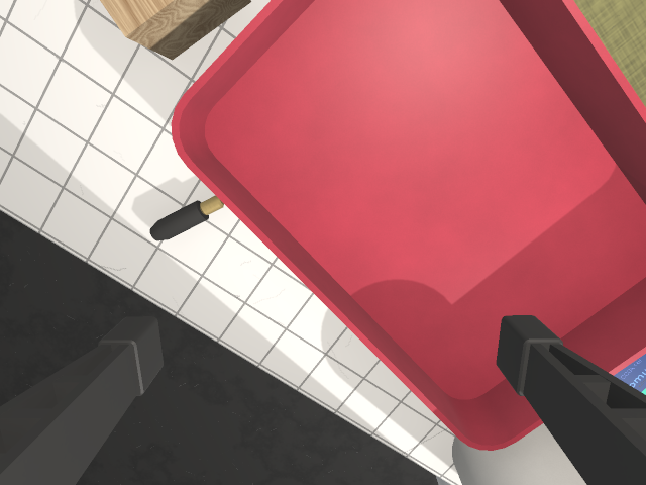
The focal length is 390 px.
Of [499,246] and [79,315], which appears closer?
[499,246]

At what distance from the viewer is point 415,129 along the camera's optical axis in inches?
9.55

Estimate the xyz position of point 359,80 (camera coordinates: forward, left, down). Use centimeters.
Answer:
(23.5, -2.2, -9.7)

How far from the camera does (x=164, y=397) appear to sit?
104.4 cm

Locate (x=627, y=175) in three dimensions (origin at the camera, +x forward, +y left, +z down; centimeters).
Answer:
(24.7, -19.0, -4.2)

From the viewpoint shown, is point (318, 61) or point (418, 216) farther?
point (418, 216)

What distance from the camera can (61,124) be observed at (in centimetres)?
24.5

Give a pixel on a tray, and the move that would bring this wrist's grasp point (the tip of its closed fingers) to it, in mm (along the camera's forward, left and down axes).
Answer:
(437, 183), offset (135, -71, -67)

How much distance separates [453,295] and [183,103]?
0.20 m

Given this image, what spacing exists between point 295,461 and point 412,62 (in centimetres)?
113.0

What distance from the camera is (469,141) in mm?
244

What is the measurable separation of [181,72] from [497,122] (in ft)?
0.64

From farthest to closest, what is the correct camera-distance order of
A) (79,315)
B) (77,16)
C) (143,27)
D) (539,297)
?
(79,315) → (539,297) → (77,16) → (143,27)

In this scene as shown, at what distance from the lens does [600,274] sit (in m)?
0.27

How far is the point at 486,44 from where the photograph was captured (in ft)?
0.75

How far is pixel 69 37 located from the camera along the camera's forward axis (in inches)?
9.15

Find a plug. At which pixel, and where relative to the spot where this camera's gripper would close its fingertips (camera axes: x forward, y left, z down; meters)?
(185, 218), offset (0.130, 0.088, -0.044)

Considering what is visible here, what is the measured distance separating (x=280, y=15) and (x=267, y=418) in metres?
1.05

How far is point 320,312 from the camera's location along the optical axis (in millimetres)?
279
